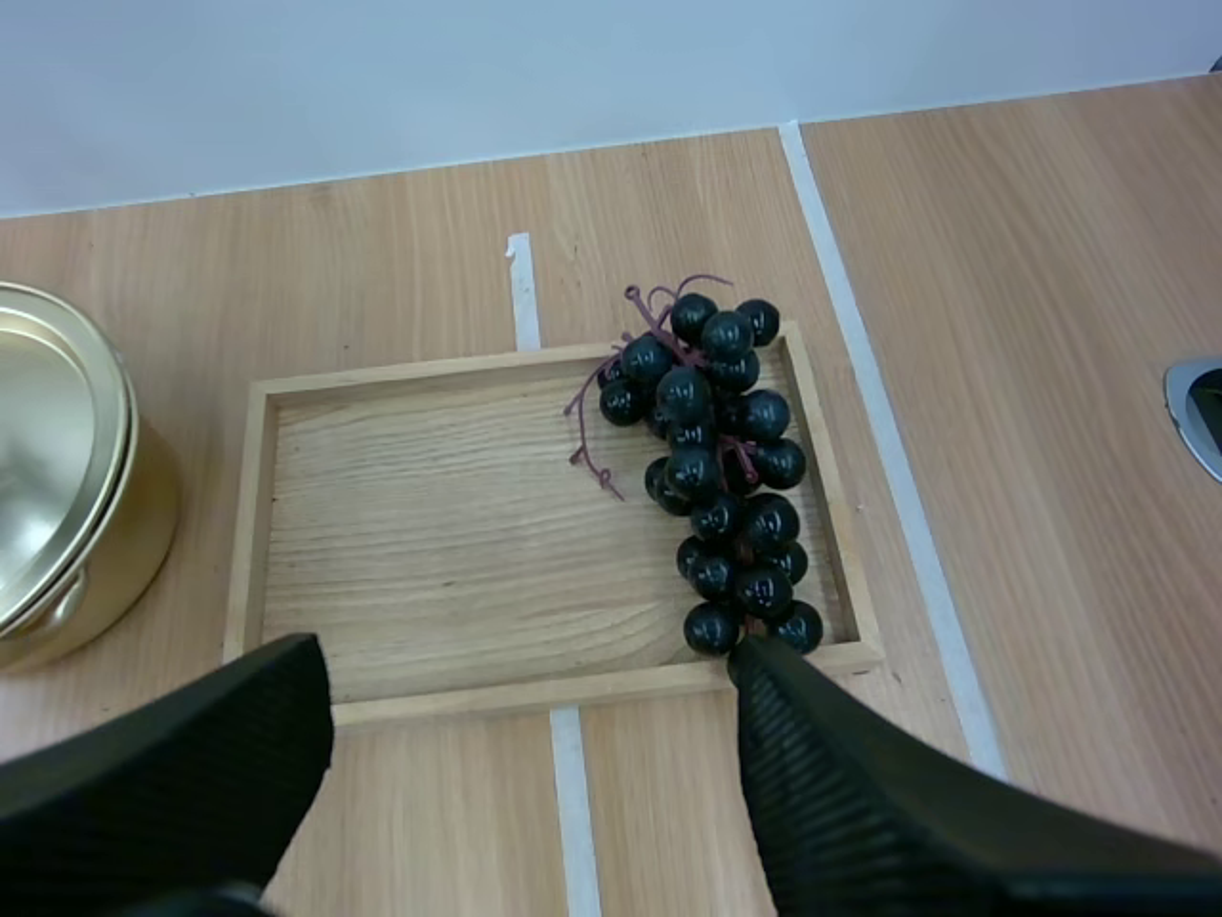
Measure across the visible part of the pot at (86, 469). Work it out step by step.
Actual size ≈ 13.3 cm
Edge pixels: (88, 319), (88, 639)
Size in the image = 639 - 319 = 320 px
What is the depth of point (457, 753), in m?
0.298
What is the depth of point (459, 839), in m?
0.286
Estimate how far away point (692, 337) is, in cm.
30.7
